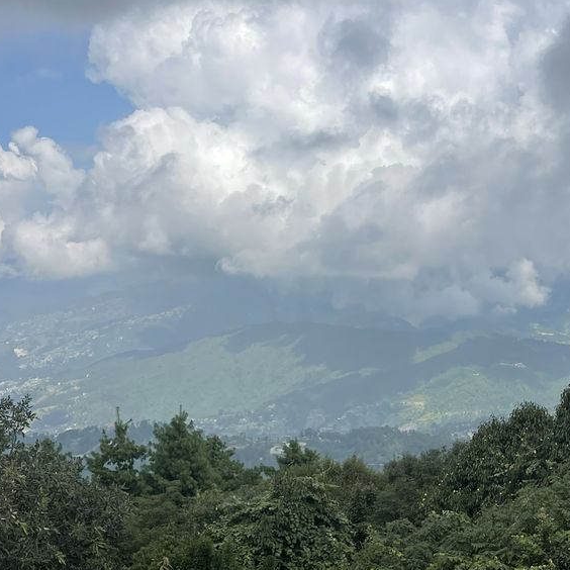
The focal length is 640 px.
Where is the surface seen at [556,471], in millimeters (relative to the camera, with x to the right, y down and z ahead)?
(8793, 6047, 20576)

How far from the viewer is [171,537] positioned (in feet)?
58.0

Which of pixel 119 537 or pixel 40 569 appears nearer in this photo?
pixel 40 569

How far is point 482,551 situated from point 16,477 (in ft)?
32.1

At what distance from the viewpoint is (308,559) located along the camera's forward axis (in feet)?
61.9

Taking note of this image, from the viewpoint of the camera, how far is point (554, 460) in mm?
21542

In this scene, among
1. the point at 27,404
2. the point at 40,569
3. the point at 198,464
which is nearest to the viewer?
the point at 40,569

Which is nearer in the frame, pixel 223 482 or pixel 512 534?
pixel 512 534

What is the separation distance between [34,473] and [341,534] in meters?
10.2

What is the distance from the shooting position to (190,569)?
15614 mm

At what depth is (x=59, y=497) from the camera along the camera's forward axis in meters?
15.4

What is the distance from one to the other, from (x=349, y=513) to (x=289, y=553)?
8.57 m

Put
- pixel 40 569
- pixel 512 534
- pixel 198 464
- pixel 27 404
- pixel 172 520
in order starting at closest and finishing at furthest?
pixel 512 534, pixel 40 569, pixel 27 404, pixel 172 520, pixel 198 464

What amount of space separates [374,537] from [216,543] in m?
6.53

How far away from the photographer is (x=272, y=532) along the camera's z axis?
1934 centimetres

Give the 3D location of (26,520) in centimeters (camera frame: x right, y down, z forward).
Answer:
(-545, 498, 1354)

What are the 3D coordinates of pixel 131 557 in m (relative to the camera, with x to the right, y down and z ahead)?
(-4.41, 7.86, 18.43)

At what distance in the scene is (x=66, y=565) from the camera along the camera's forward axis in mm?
14998

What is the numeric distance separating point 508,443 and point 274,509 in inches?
397

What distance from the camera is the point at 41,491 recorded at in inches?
579

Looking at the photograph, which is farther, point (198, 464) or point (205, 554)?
point (198, 464)

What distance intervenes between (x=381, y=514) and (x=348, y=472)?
17.0m

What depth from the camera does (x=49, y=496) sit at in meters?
14.9
